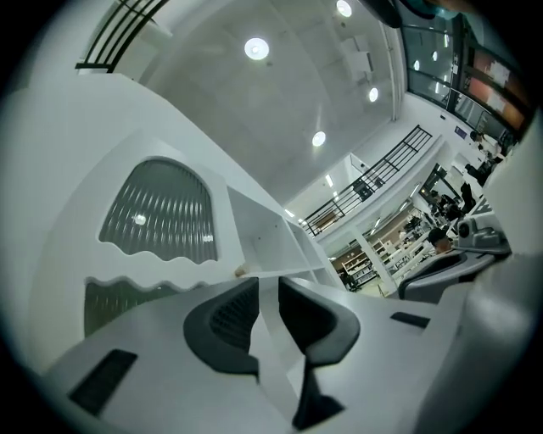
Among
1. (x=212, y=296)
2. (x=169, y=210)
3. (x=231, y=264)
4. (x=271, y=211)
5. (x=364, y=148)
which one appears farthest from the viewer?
(x=364, y=148)

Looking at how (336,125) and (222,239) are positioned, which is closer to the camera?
(222,239)

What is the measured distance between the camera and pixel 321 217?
4.898 m

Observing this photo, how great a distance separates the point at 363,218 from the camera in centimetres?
376.3

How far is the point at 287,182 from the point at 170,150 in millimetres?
5468

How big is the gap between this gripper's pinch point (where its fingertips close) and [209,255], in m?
0.146

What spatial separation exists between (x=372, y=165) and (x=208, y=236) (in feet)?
19.665

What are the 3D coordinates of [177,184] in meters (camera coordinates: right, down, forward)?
(-0.196, -0.067, 0.234)

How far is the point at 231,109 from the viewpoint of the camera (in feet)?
9.141

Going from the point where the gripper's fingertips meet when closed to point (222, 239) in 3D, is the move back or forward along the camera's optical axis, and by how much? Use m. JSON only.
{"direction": "forward", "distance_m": 0.141}

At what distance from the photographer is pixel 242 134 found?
342.3 cm

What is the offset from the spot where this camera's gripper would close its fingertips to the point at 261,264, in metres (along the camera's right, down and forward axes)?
(-0.058, 0.227, 0.593)

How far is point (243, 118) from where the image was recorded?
3067mm

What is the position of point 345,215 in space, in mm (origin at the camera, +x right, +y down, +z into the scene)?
(2616, -2, 4102)

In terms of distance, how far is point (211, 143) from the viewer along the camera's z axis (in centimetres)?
145.4

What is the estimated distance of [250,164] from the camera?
14.169 feet

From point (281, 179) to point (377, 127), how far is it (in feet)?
16.235

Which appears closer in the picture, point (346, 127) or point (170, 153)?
point (170, 153)

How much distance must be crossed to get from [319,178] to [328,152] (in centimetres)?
118.4

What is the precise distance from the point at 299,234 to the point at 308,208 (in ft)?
17.753

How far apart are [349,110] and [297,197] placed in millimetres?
4148

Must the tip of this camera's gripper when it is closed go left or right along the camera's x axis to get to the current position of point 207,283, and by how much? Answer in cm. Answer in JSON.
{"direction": "left", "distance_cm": 10.2}

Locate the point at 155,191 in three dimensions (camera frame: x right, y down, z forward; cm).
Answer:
(-20.2, -4.4, 18.0)

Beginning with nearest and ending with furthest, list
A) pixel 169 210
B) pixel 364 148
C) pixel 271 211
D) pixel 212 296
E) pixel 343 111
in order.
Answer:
pixel 212 296, pixel 169 210, pixel 271 211, pixel 343 111, pixel 364 148

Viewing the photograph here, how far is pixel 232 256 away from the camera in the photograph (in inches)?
9.54

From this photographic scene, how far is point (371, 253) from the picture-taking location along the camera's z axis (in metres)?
3.345
